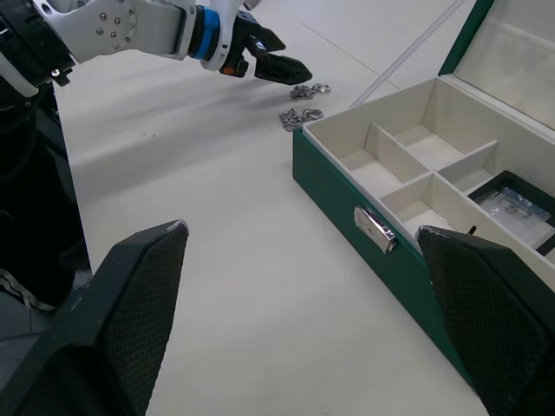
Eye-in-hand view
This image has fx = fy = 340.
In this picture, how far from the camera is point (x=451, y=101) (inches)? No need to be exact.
13 inches.

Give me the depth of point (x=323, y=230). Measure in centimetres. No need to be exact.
29 centimetres.

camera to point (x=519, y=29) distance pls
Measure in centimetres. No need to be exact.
28 centimetres.

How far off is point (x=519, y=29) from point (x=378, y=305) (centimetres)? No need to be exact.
26 centimetres.

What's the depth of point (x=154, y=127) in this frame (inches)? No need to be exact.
15 inches.

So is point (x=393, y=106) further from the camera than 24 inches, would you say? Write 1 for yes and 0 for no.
0

